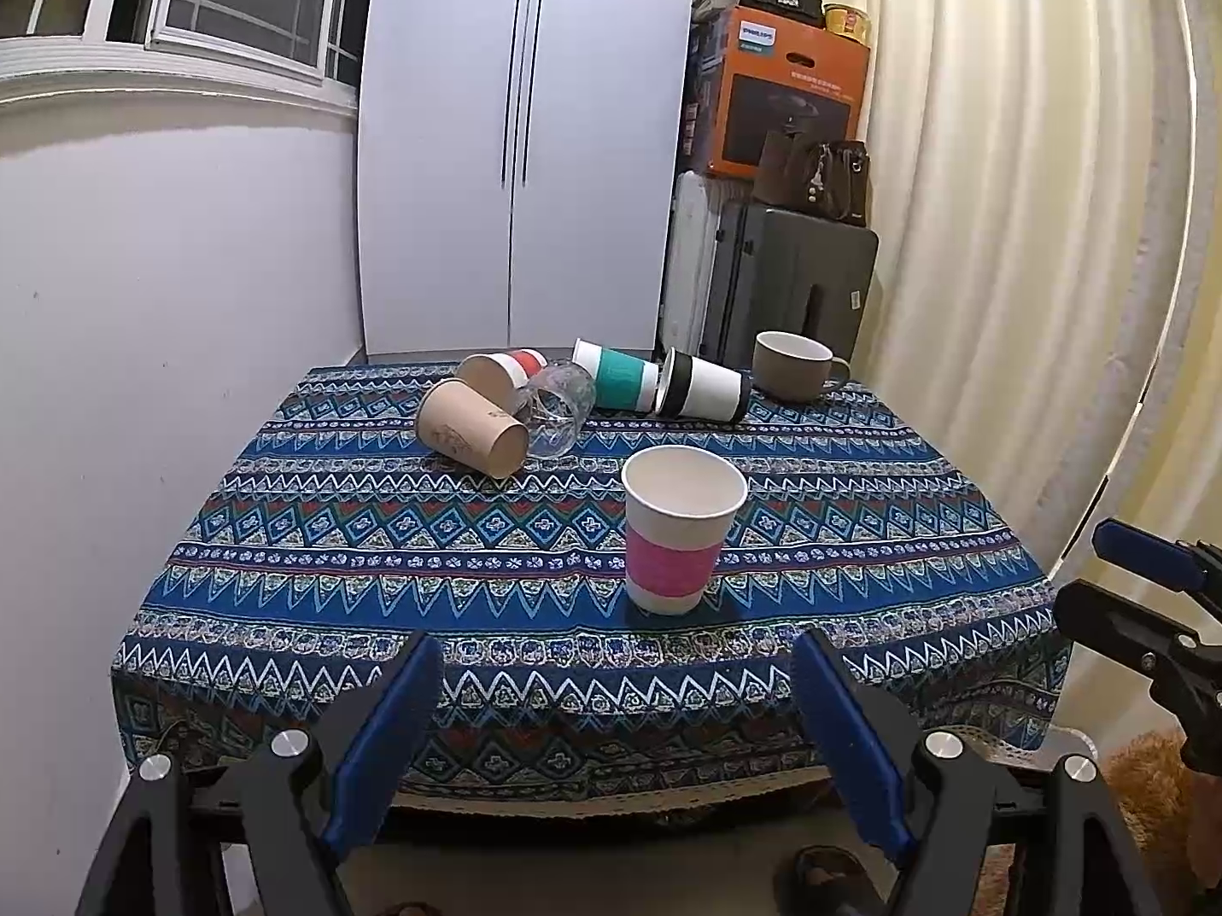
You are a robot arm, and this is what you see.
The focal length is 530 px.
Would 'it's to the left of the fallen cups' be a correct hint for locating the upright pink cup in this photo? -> No
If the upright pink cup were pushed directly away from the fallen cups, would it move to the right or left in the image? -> Right
